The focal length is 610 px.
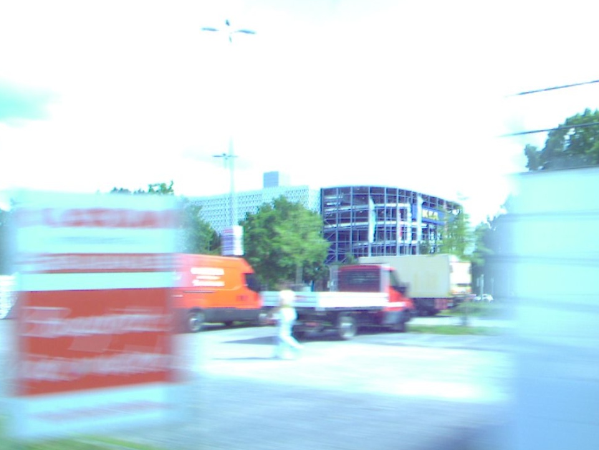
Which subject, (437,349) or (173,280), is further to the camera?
(437,349)

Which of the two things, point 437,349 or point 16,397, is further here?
point 437,349

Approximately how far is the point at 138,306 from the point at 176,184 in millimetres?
77776

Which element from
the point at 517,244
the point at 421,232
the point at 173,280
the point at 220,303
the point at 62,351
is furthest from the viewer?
the point at 421,232

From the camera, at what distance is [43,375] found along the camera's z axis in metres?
3.21

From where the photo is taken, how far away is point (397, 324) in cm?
2019

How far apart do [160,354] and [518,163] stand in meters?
2.24

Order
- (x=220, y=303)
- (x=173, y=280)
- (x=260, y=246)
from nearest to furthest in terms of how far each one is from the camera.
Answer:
(x=173, y=280) → (x=220, y=303) → (x=260, y=246)

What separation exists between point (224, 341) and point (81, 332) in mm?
15031

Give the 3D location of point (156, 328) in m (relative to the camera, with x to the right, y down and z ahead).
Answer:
(-0.77, 0.55, 3.45)

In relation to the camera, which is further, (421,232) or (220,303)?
(421,232)

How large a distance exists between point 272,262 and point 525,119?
46220 millimetres

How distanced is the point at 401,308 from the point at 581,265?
1775 centimetres

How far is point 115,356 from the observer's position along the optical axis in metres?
3.36

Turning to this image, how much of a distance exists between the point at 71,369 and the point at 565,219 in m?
2.59

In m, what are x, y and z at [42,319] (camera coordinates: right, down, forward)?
(-1.26, 0.46, 3.23)

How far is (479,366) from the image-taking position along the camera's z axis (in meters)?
11.7

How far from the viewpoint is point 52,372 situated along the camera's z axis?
3.22 m

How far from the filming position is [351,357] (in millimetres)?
13316

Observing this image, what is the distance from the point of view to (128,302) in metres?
3.39

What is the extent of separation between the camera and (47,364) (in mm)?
3227

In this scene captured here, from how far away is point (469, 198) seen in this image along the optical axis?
20.9 m

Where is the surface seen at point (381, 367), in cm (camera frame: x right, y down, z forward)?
(157, 264, 1150)
